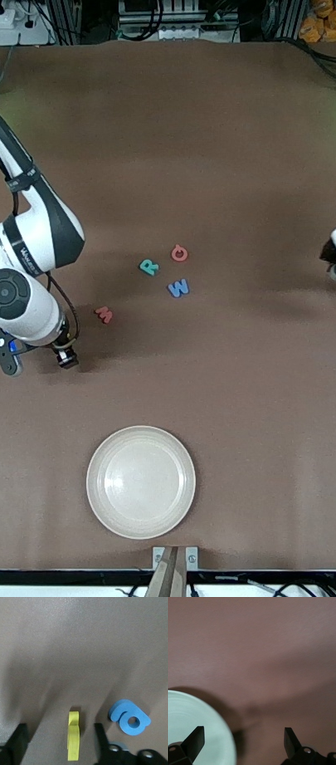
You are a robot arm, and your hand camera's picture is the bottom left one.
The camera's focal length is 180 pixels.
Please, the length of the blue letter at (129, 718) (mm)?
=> ~35 millimetres
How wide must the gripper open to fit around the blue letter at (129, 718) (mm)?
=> ~23 millimetres
